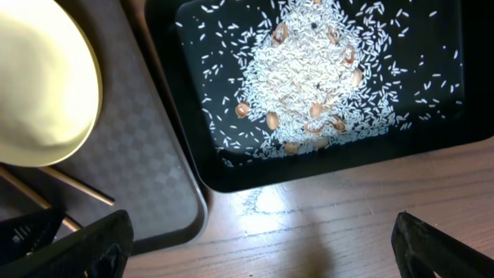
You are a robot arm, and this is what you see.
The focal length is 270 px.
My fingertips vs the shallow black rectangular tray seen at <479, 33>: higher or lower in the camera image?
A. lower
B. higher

A

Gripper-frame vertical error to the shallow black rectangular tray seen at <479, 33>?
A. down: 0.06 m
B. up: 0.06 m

B

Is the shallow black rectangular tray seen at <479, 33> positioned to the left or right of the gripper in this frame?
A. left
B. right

B

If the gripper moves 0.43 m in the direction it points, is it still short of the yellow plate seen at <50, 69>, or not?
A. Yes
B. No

B

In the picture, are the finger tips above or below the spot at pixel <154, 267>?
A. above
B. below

A

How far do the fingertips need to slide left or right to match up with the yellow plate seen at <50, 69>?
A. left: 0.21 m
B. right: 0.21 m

A

